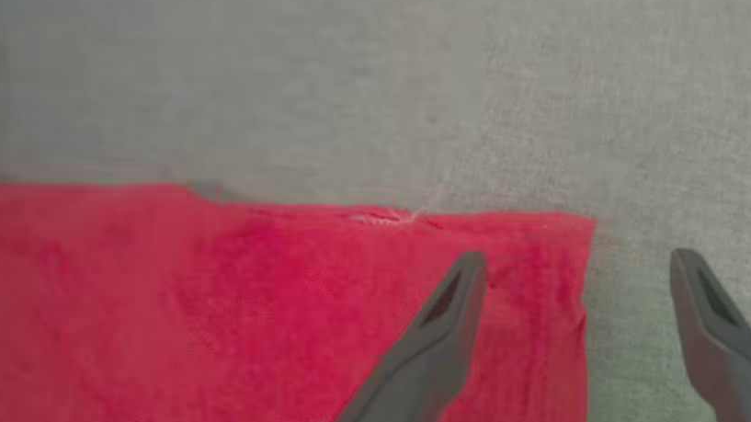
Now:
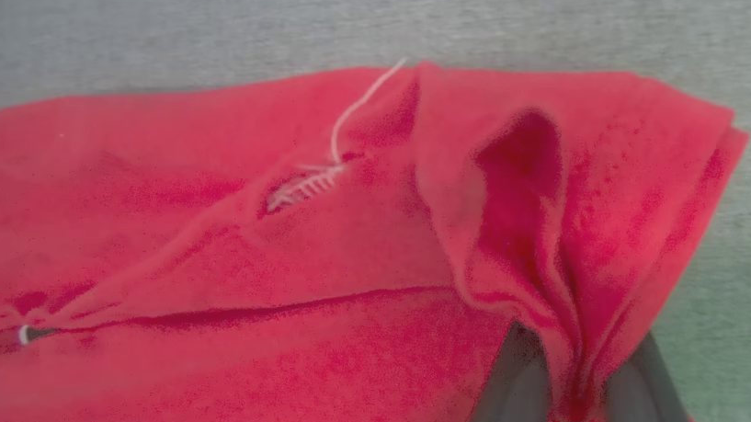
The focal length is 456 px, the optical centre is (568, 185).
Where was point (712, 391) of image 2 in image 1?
out of view
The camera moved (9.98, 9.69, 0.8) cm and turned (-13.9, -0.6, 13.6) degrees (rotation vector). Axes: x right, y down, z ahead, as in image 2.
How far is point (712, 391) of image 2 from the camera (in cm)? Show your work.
Match in image 1: out of view, so can't triangulate
Depth by eye ≈ 12.5 cm
